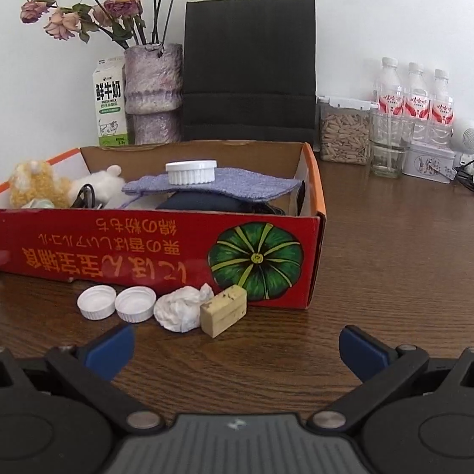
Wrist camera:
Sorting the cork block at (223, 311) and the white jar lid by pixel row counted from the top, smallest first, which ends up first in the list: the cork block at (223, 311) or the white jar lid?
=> the white jar lid
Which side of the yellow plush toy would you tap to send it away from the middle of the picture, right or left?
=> right
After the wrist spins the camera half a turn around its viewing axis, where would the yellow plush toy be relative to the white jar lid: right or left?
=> right
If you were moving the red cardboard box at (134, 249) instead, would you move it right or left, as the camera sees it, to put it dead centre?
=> right
